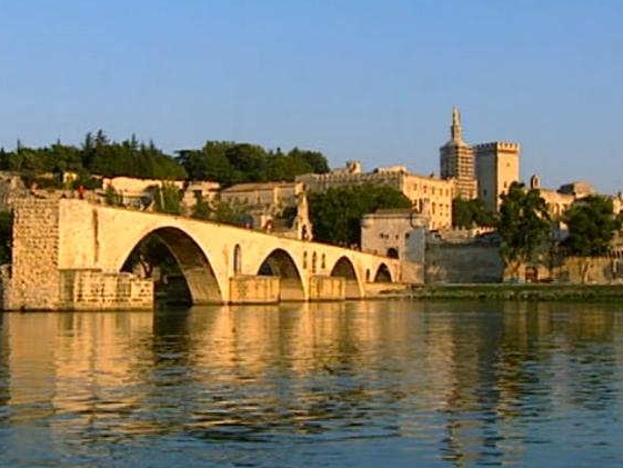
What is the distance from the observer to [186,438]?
1456 centimetres

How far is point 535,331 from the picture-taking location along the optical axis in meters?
38.6

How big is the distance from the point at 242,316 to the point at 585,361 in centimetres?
2689

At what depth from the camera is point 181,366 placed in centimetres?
2448

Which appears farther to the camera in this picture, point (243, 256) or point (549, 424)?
point (243, 256)

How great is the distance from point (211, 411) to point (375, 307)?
5332 cm

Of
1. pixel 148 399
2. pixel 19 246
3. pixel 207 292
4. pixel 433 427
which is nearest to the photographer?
pixel 433 427

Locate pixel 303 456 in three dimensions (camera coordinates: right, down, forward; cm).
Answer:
(-9, 267, 1330)

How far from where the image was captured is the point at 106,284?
158 feet

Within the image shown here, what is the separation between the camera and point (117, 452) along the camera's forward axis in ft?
44.4

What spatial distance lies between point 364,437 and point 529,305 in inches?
2291

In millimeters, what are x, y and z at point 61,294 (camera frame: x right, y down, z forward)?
(-10536, 2530, 46939)

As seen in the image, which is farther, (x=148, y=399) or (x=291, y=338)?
(x=291, y=338)

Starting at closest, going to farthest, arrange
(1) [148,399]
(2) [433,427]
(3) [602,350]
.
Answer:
(2) [433,427] → (1) [148,399] → (3) [602,350]

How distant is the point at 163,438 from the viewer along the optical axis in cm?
1455

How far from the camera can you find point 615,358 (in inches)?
1060

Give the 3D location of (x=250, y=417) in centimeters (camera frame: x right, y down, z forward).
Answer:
(-90, 271, 1641)

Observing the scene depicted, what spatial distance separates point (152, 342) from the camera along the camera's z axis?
31.6m

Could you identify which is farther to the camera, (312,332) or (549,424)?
(312,332)

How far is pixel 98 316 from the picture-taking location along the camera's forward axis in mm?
44350

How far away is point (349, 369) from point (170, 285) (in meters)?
56.4

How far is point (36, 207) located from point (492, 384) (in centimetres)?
3065

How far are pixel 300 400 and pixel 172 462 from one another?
565 centimetres
